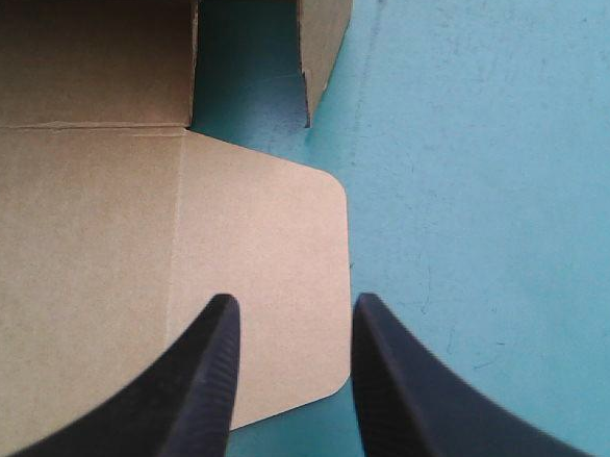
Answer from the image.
Input: Along the approach vector, what's the offset from the TCP to the box at (104, 217) in mm?
Output: about 173 mm
Input: Find the left/right offset of the box at (104, 217) relative to the tips of the gripper. [mm]
Output: left by 108 mm
